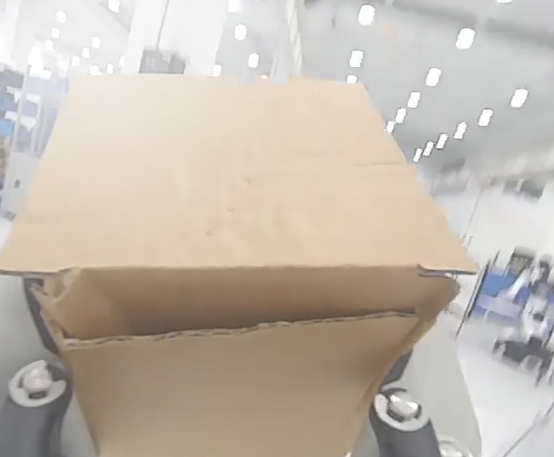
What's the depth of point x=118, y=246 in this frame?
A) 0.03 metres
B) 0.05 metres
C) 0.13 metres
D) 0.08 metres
D

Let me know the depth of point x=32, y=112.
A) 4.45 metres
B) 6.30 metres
B

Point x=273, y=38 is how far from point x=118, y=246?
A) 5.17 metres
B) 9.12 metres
B

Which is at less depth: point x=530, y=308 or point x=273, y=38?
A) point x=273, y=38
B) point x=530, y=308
B

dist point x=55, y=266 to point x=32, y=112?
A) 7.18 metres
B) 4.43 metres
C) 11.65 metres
A

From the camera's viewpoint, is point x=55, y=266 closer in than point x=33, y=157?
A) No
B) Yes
B

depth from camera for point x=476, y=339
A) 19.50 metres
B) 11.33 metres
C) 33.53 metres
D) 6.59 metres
D

